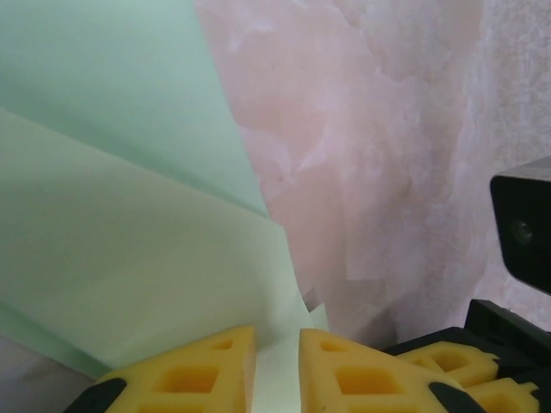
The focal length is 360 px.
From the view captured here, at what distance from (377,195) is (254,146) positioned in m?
0.064

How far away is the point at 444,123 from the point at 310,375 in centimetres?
15.6

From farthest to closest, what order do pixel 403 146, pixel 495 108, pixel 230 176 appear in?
1. pixel 495 108
2. pixel 403 146
3. pixel 230 176

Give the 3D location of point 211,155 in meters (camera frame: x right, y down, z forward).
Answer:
(-0.016, -0.013, 0.089)

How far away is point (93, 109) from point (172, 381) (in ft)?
0.182

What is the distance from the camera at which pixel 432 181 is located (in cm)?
17.4

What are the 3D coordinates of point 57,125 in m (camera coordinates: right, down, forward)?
(-0.040, -0.015, 0.066)

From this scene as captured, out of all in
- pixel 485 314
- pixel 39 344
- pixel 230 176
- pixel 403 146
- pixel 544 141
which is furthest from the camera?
pixel 544 141

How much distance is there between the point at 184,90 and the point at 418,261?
133 mm

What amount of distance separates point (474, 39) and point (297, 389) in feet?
0.682

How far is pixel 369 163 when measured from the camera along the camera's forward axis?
0.446 ft

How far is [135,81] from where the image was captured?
0.075 meters

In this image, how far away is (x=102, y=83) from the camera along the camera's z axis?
2.78 inches

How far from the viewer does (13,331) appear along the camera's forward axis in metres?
0.062

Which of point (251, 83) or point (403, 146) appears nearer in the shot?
point (251, 83)

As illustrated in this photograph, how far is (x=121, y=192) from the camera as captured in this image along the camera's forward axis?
0.074 meters

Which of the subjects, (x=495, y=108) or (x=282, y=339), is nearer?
(x=282, y=339)

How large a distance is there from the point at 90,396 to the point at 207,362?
0.069 ft

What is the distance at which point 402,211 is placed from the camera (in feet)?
0.509

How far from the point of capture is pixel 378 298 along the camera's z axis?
145 millimetres

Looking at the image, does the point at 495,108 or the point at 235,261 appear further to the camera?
the point at 495,108

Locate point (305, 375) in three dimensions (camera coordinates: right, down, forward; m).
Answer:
(0.007, 0.037, 0.077)

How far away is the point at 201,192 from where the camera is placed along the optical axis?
0.087 m
